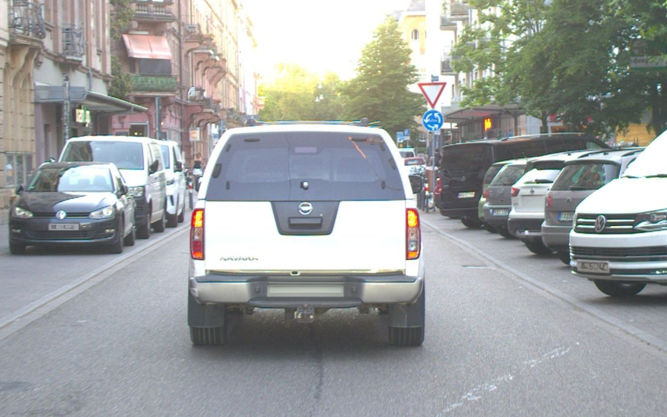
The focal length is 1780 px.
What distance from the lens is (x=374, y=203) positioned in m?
12.9

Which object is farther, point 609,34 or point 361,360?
point 609,34

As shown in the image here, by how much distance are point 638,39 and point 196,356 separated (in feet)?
113

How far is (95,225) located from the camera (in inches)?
1078

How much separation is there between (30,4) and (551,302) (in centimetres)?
2527

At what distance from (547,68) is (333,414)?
3719cm

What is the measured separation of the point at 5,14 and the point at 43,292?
20.3 metres

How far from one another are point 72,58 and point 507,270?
26105 mm

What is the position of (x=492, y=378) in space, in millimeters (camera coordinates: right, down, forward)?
(1102, 1166, 12340)

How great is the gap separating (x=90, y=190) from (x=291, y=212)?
15.7 meters

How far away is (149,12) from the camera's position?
255 feet

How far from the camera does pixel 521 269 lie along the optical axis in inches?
985

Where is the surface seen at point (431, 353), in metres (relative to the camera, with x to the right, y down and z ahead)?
(0.76, 1.11, 13.71)

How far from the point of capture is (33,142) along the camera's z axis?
42.9m

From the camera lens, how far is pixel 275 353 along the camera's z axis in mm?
13762

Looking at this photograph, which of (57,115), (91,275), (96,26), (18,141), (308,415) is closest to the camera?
(308,415)

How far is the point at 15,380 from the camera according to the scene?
12101mm

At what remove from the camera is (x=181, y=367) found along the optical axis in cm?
1286

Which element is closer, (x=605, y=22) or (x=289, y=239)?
(x=289, y=239)

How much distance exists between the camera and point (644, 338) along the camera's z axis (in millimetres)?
15150

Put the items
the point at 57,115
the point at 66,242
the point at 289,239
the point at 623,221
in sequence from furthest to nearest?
the point at 57,115 → the point at 66,242 → the point at 623,221 → the point at 289,239

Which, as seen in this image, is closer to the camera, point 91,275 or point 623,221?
point 623,221

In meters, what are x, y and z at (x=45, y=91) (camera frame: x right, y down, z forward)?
(-7.21, -2.91, 44.55)
